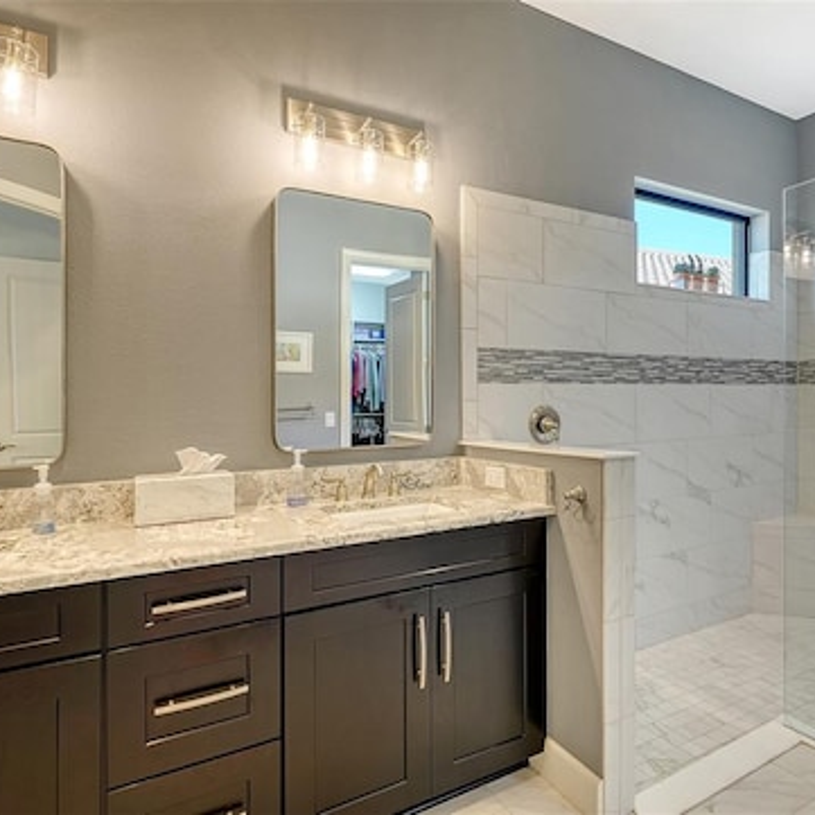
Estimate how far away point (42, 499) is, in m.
1.67
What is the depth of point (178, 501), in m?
1.75
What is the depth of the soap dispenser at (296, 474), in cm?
207.0
